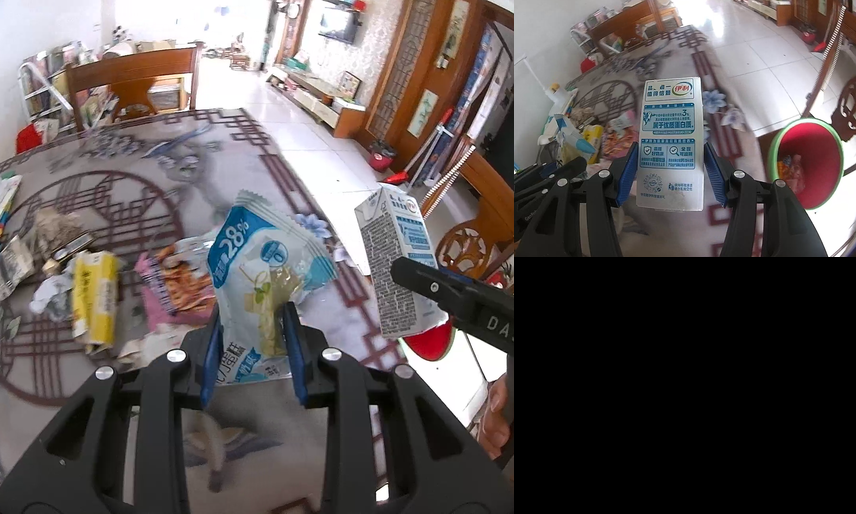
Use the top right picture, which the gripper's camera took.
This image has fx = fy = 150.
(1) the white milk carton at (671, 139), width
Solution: About 5.0 centimetres
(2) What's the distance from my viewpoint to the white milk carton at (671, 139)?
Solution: About 10.9 centimetres
